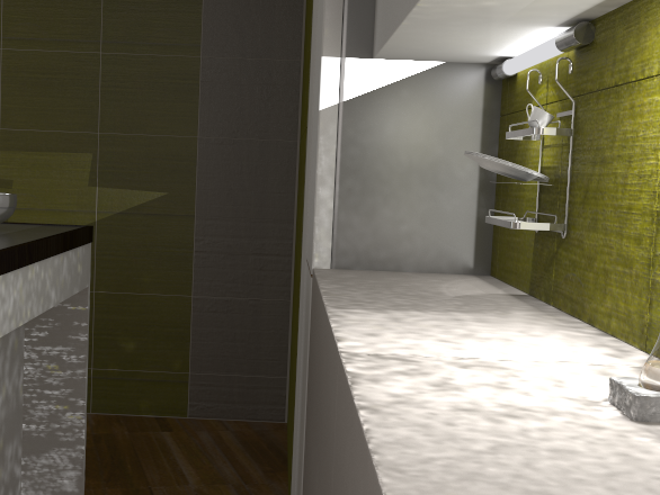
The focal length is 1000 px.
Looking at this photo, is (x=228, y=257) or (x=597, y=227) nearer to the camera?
(x=597, y=227)

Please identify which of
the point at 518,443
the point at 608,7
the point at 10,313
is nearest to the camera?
the point at 518,443

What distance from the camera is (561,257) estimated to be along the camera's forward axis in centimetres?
199

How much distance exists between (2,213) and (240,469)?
6.70 ft

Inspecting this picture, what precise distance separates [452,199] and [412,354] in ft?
4.15

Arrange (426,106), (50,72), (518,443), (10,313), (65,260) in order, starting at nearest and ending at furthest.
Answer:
1. (518,443)
2. (10,313)
3. (426,106)
4. (65,260)
5. (50,72)

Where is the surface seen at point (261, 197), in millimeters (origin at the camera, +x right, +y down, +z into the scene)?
(-358, -262, 5223)

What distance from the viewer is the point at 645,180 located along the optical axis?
5.11 ft

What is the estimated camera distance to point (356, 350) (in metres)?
1.41

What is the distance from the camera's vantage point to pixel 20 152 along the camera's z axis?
515 centimetres

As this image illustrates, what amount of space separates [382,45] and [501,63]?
316 millimetres

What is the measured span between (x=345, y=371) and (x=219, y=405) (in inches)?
163

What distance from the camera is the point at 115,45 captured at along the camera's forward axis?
16.8ft

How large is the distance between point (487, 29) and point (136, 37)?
344 centimetres

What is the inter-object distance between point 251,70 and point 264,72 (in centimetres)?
7

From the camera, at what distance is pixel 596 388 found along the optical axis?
4.06 ft

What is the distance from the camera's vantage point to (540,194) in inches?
85.7

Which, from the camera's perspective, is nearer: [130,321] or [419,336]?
[419,336]

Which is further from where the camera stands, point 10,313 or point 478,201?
point 478,201

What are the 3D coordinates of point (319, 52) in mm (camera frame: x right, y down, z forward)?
(-31, -537, 2757)

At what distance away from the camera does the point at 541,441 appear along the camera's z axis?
3.18 feet

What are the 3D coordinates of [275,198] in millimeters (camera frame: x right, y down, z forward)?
(-288, -257, 5228)

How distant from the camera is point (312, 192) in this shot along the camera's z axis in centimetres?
281
